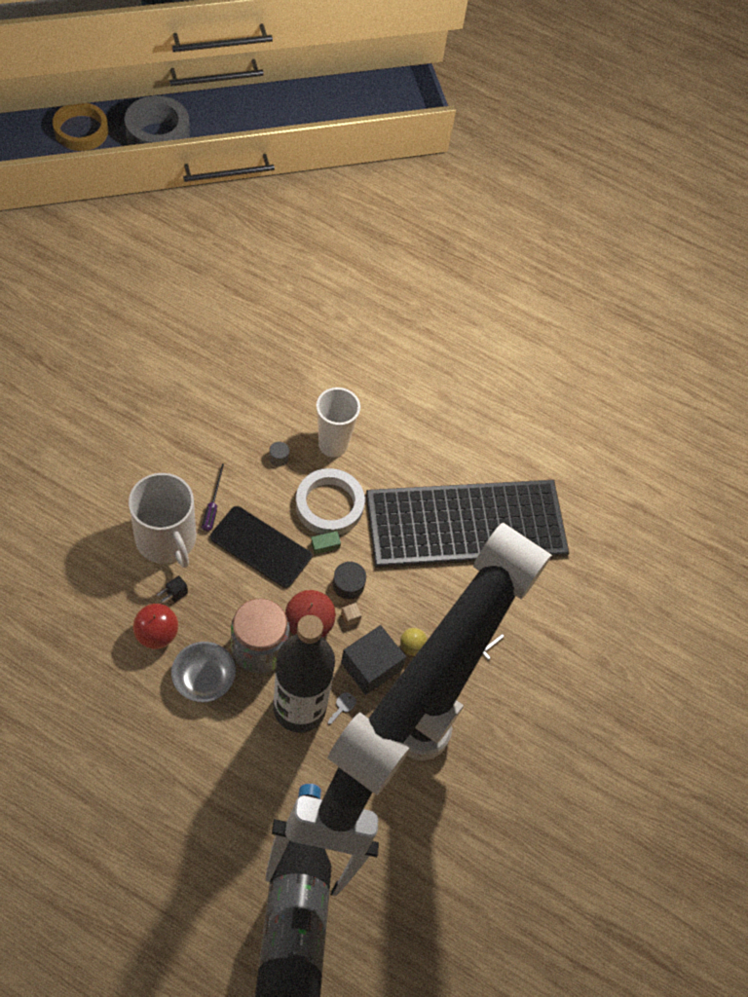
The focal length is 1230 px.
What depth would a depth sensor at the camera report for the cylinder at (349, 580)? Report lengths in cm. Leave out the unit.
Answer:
182
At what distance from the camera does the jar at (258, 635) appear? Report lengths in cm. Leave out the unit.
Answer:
169
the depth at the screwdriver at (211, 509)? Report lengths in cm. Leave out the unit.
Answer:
187
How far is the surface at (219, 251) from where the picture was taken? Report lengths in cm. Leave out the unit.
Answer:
212
